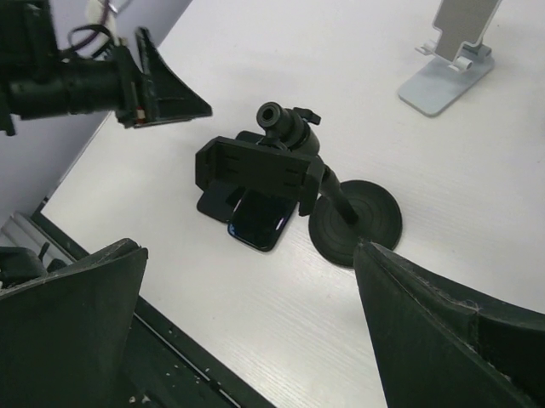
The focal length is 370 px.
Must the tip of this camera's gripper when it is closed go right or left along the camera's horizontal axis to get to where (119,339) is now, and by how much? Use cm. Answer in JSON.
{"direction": "left", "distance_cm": 4.1}

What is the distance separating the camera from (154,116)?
0.39 m

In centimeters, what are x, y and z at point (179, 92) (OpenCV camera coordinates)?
(-10.8, -13.0, 41.9)

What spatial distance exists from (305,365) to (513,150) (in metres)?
0.34

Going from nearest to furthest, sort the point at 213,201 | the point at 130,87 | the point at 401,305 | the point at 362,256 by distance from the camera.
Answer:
the point at 401,305, the point at 362,256, the point at 130,87, the point at 213,201

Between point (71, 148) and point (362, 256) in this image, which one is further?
point (71, 148)

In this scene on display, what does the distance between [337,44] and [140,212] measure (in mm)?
422

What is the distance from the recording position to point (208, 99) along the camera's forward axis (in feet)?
2.13

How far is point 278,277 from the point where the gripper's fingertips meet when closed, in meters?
0.33

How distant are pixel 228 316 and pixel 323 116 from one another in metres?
0.31

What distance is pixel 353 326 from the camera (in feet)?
1.36

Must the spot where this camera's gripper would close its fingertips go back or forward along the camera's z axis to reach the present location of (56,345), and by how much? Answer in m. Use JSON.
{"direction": "back", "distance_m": 0.068}

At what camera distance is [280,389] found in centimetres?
41.5

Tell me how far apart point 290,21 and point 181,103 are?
13.35 inches

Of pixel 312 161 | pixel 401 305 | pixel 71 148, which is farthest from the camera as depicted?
pixel 71 148

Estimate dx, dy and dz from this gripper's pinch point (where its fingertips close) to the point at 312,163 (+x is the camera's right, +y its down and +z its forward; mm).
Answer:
(32, -40, 59)

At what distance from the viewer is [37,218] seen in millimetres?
691

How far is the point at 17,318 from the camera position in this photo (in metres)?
0.07

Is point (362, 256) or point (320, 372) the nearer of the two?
point (362, 256)

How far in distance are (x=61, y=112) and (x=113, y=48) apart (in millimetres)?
88

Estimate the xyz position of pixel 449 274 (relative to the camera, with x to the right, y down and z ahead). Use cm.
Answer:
(19.0, 7.6, 40.5)

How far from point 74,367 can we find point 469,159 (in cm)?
46.5

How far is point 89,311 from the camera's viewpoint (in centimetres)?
9.7

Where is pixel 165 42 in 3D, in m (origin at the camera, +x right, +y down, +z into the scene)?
(-0.228, -0.346, 0.766)

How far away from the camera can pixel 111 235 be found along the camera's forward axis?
0.60 metres

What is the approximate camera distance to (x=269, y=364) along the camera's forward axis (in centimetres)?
43.1

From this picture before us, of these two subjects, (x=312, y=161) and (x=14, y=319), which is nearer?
(x=14, y=319)
